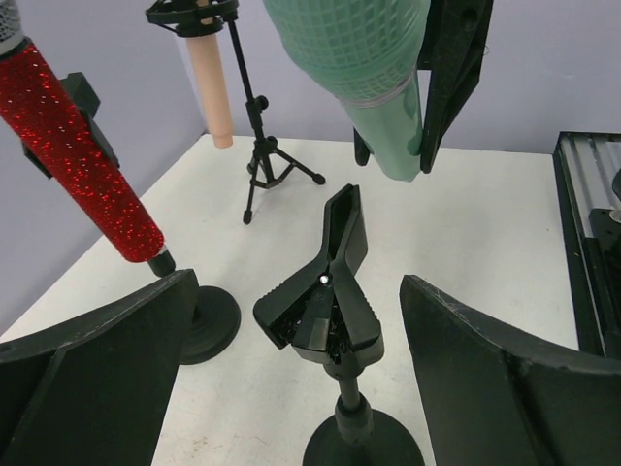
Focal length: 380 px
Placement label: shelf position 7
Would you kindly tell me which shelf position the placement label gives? The label gives shelf position 7.
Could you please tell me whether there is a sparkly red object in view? Yes, there is a sparkly red object in view.
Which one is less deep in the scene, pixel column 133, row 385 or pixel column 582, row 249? pixel column 133, row 385
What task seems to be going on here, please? Possibly placing or removing items on stands
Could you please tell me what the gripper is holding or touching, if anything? The gripper does not appear to be holding or touching anything.
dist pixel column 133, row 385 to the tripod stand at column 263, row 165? 21.7 inches
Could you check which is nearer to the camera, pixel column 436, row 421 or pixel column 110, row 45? pixel column 436, row 421
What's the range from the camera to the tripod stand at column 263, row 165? 24.8 inches
